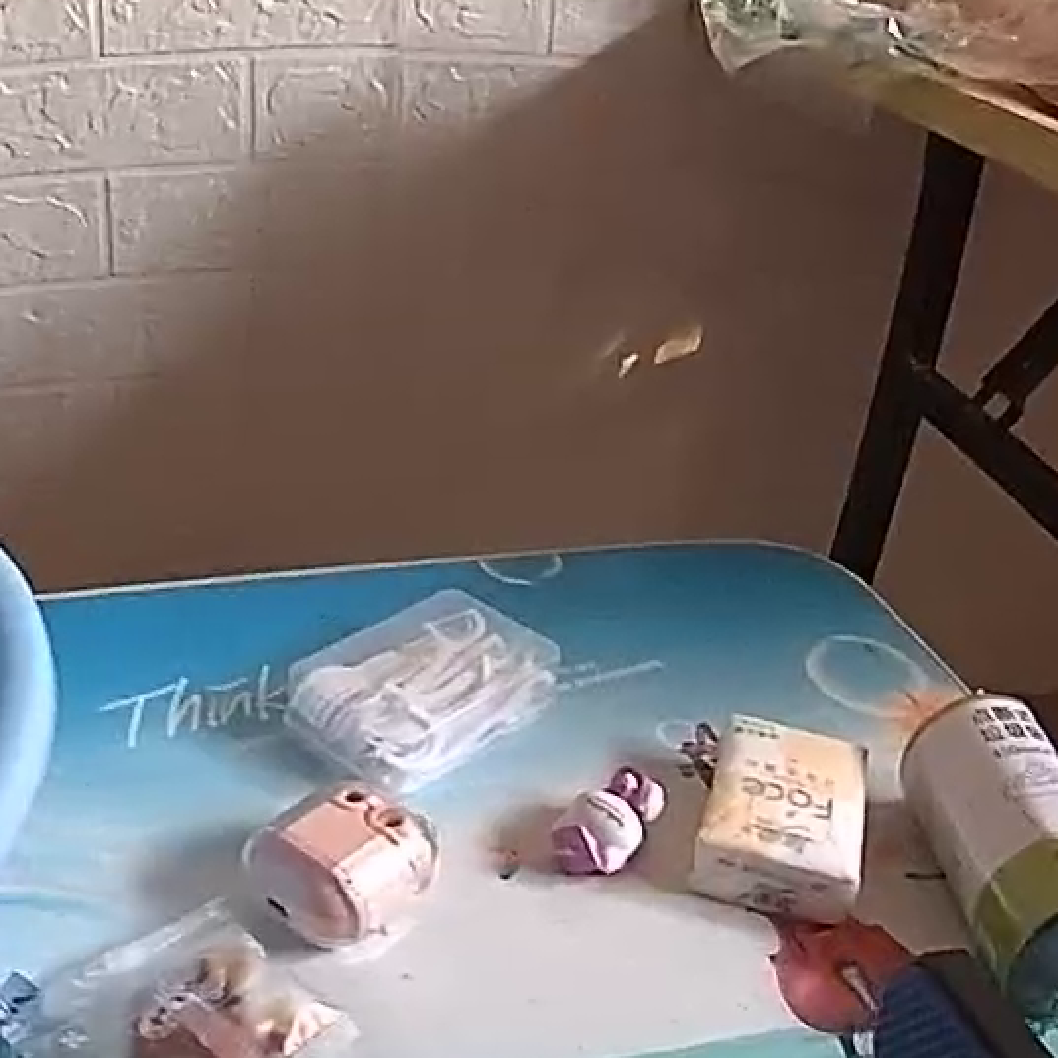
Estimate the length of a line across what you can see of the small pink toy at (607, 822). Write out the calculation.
True span ≈ 3.7 cm
Opposite edges: (569, 874), (645, 773)
Span in pixels = sqrt((645 - 569)^2 + (874 - 773)^2) = 126 px
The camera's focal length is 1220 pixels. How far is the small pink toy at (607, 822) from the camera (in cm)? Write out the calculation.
Distance = focal length * true span / span in pixels = 1220 * 3.7 / 126 = 35.8 cm
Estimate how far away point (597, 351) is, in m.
0.89
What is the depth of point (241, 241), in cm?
79.6
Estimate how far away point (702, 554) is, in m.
0.50
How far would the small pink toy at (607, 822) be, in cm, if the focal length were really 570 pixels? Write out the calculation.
Distance = focal length * true span / span in pixels = 570 * 3.7 / 126 = 16.7 cm
